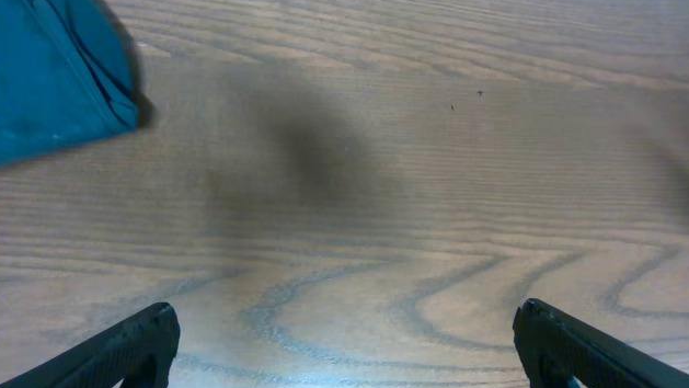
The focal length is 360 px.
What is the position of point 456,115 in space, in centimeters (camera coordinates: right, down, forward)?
(10.7, -7.5, 33.9)

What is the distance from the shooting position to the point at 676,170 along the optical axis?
37.2 cm

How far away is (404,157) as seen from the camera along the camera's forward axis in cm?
31.5

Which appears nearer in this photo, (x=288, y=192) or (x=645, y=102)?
(x=288, y=192)

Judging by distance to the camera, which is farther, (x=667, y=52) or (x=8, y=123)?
(x=667, y=52)

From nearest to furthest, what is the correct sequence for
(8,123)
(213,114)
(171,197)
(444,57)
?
(8,123) < (171,197) < (213,114) < (444,57)

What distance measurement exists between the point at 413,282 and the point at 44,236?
0.27 m

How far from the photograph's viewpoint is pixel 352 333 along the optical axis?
0.26 metres

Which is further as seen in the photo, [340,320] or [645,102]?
[645,102]

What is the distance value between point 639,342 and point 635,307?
0.097 ft

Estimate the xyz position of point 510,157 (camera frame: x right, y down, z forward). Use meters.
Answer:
(0.159, -0.035, 0.337)

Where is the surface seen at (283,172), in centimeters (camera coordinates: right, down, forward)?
(-5.0, -1.7, 29.0)

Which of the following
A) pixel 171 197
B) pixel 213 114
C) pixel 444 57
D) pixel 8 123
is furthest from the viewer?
pixel 444 57

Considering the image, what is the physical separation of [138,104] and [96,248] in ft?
0.38

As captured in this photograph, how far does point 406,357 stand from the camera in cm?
26.5

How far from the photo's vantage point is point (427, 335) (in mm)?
273

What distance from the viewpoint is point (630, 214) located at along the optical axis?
0.34 meters

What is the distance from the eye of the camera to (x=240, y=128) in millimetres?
294

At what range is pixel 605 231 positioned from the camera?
33.2 cm

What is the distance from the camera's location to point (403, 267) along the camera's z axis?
0.28 m

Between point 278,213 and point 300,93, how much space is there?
0.11 m

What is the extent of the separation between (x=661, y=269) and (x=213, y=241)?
1.332 feet

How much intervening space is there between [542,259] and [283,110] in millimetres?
262
